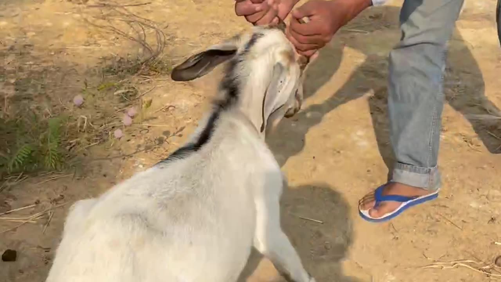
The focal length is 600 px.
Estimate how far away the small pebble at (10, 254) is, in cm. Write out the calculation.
Edges: (1, 255), (17, 255)
Real size ~ 8.1 cm
Size in the image = 17 - 1 = 16 px
Distance = focal length * real size / size in the image = 600 * 8.1 / 16 = 303.8 cm
